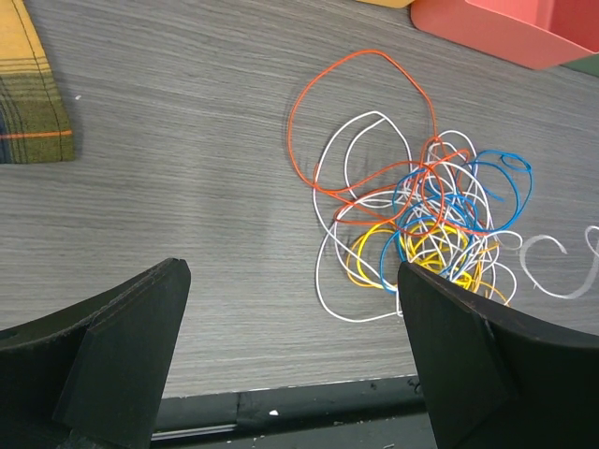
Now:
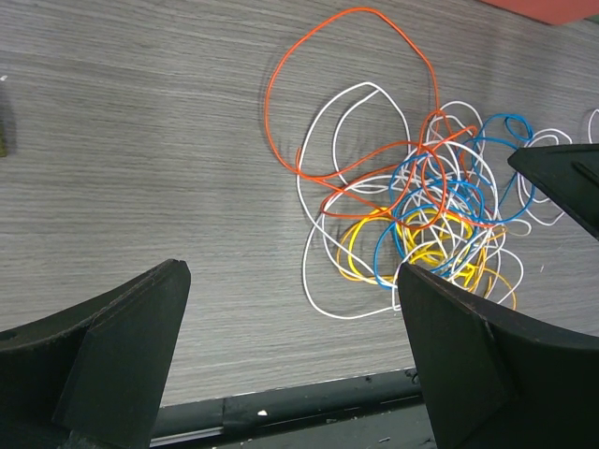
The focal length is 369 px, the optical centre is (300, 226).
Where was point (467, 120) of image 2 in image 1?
[461, 146]
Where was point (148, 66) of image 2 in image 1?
[193, 92]
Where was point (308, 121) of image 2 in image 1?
[324, 142]
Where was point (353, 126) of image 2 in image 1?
[362, 148]
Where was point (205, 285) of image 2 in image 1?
[229, 283]
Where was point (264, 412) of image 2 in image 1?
[275, 412]
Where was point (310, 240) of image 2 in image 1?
[323, 247]
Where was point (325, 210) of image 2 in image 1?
[337, 219]
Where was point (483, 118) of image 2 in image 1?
[475, 145]
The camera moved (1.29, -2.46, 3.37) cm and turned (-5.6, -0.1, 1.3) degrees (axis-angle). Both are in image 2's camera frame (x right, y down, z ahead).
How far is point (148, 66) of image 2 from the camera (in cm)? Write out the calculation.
Match in image 1: (193, 92)
Lens distortion: small
Without the rotation = (193, 92) rotated by (5.6, 0.1, -1.3) degrees = (186, 52)
Shift in x = 186 - 148 = 38 px
Pixels from centre = 186 - 300 = -114 px
Depth = (focal length * move right - pixels from centre * move ahead) / shift = (369 * 1.29 - (-114) * 3.37) / 38 = (476.01 - (-384.18)) / 38 = 860.19 / 38 = 22.6 cm
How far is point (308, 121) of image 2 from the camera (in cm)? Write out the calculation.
Match in image 1: (324, 142)
Lens distortion: small
Without the rotation = (324, 142) rotated by (5.6, 0.1, -1.3) degrees = (323, 103)
Shift in y = 103 - 121 = -18 px
Pixels from centre = 103 - 226 = -123 px
Depth = (focal length * move down - pixels from centre * move ahead) / shift = (369 * (-2.46) - (-123) * 3.37) / (-18) = (-907.74 - (-414.51)) / (-18) = -493.23 / (-18) = 27.4 cm
